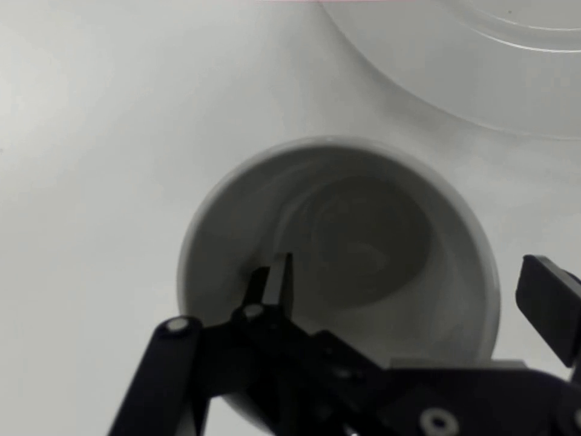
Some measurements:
Checking the point at (469, 39) against the point at (115, 286), the one with less depth is the point at (469, 39).
The additional distance from the camera to the point at (393, 244), beyond the point at (491, 100), is 0.04 m.
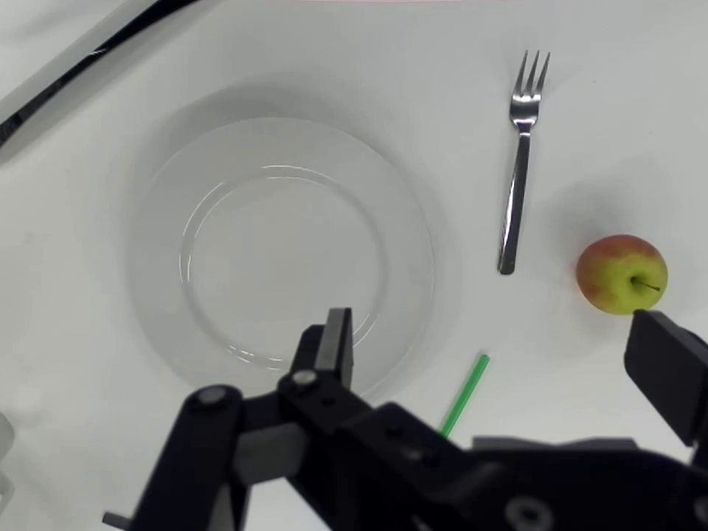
The additional distance from the camera to the point at (503, 64), beyond the point at (205, 468), is 0.33 m.
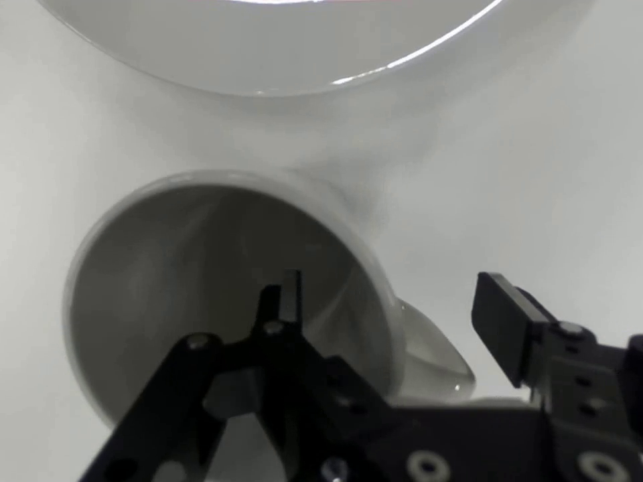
The additional distance from the camera to the point at (569, 213), beyond the point at (308, 41), is 0.03 m.
